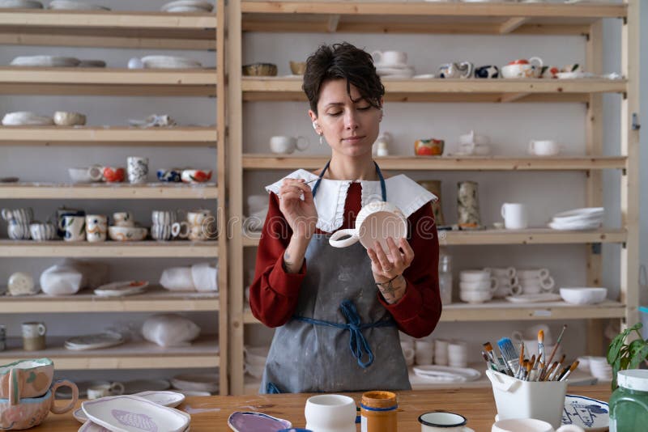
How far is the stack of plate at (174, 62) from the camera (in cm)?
287.5
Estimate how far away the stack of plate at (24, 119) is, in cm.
283.9
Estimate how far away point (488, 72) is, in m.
2.938
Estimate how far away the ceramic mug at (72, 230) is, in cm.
285.0
